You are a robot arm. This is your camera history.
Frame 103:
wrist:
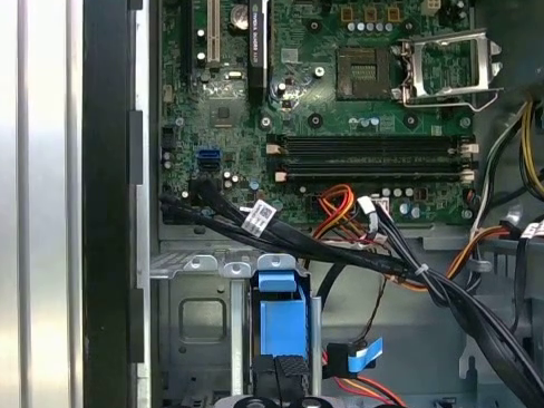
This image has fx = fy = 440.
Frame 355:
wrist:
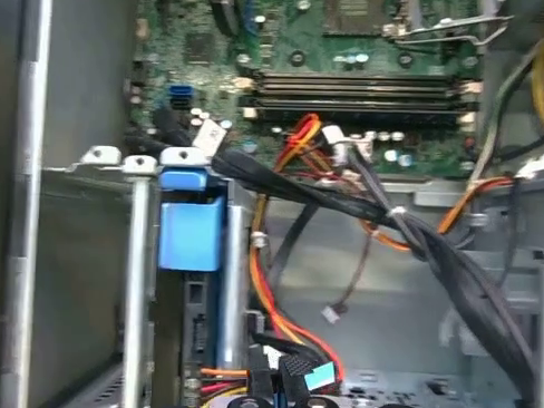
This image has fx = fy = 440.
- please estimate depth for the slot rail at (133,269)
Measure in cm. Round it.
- approximately 18 cm
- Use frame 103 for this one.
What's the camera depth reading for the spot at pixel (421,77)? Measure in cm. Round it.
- approximately 35 cm
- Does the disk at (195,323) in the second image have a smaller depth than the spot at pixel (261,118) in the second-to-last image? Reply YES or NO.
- YES
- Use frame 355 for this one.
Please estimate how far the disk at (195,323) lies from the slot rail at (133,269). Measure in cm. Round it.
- approximately 3 cm
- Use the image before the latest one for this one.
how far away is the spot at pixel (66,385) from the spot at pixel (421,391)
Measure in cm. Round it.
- approximately 29 cm
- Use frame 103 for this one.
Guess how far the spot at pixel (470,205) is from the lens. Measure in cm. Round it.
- approximately 35 cm
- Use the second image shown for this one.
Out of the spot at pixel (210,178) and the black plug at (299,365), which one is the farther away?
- the spot at pixel (210,178)
